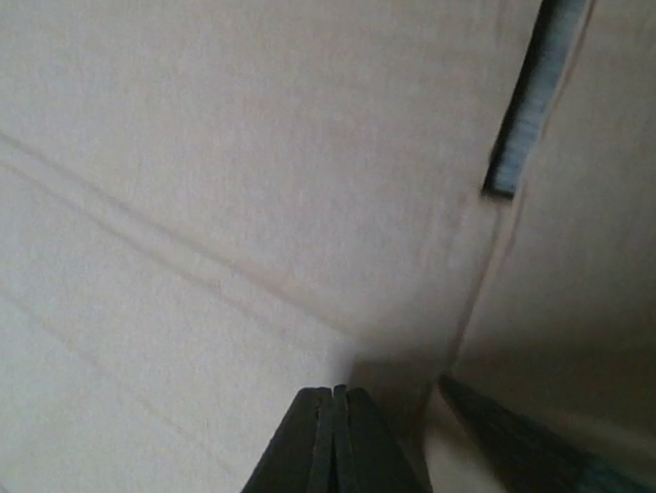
**Question:** Tell me if the surface at (7,64) is beyond 270 mm from the camera. Write 1 for yes and 0 for no.
**Answer:** 0

**Question:** For this image, determine the depth of the surface at (353,211).
**Answer:** Its depth is about 88 mm.

**Question:** Need depth of the surface at (283,426) from the camera.
**Answer:** Approximately 77 mm.

**Question:** Along the viewing direction, how far away is the surface at (379,401)?
**Answer:** Looks like 94 mm.

**Question:** Checking: how far is the surface at (460,134) from my camera right now?
**Answer:** I'd say 75 mm.

**Question:** Work out how far the surface at (580,18) is from the camera's viewpoint.
**Answer:** It's roughly 64 mm from the lens.

**Question:** For the log: distance between the surface at (283,426) and the surface at (379,401)?
**Answer:** The distance is about 23 mm.

**Question:** How far into the scene is the surface at (536,221), counting from the camera?
**Answer:** It's roughly 72 mm from the lens.

